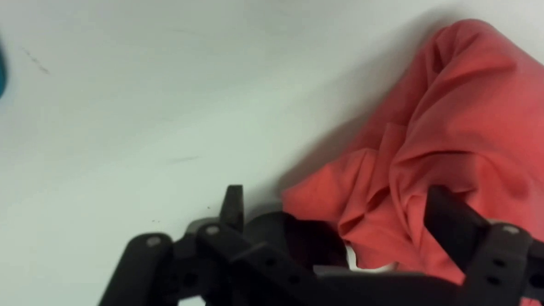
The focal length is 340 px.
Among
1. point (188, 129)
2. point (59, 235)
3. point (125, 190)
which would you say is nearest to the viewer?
point (188, 129)

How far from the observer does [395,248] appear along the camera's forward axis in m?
0.224

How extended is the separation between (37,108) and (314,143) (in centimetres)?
24.0

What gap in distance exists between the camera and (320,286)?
8.1cm

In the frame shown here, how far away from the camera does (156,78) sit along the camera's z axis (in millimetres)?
268

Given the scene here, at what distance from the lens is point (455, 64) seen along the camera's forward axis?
19.6 cm

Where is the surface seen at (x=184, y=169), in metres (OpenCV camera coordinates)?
(-0.080, 0.015, 0.305)

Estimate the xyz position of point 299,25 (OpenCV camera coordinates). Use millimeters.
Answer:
(20, -90, 240)

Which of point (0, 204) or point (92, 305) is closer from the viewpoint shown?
point (0, 204)

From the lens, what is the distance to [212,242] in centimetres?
10.8

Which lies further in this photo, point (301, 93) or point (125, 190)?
point (125, 190)

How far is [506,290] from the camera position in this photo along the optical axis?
0.269ft

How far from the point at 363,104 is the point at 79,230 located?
31.1 centimetres

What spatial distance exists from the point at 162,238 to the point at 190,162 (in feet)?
0.643

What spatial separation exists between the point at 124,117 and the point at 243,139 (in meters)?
0.103

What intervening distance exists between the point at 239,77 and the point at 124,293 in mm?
200

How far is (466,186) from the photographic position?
0.167 metres

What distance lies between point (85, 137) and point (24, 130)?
0.057 m

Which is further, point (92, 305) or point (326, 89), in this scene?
point (92, 305)

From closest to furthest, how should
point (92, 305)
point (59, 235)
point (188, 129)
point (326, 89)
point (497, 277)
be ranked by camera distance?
point (497, 277), point (326, 89), point (188, 129), point (59, 235), point (92, 305)

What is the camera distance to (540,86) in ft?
0.591

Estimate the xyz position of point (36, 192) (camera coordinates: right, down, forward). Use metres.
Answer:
(-0.234, 0.039, 0.332)

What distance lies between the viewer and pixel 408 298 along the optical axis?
0.087 meters
